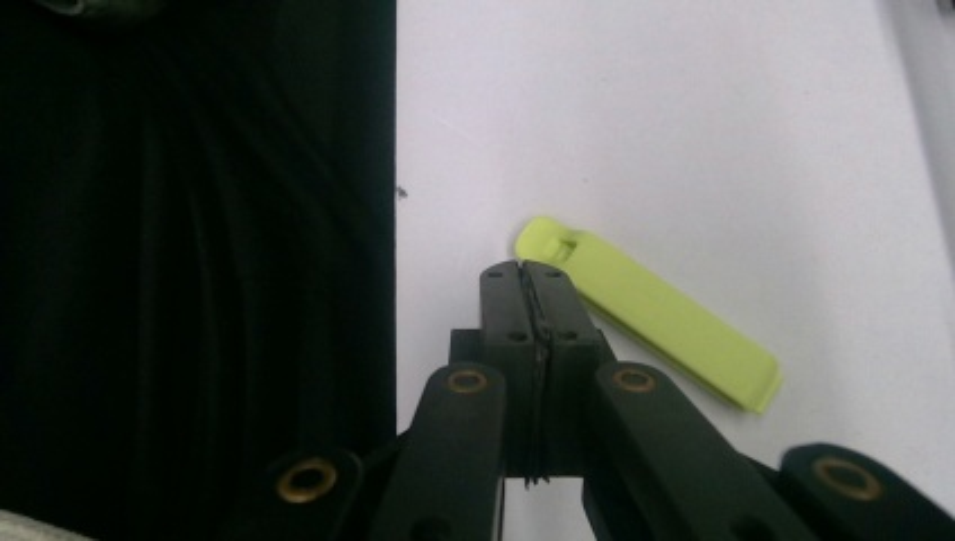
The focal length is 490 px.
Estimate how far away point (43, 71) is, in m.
0.172
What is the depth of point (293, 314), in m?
0.208
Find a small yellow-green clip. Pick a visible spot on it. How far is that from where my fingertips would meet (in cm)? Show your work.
Where the fingertips would meet: at (515, 299), depth ≈ 11.2 cm
Small yellow-green clip: at (645, 305), depth ≈ 11.7 cm
Ahead = object depth - fingertip depth = 11.7 - 11.2 = 0.5 cm
Right of the fingertips ≈ 3.1 cm
Down from the fingertips ≈ 0.2 cm
Distance = √(ahead² + right² + down²) = √(0.5² + 3.1² + 0.2²) = 3.1 cm
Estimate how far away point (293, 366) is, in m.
0.201
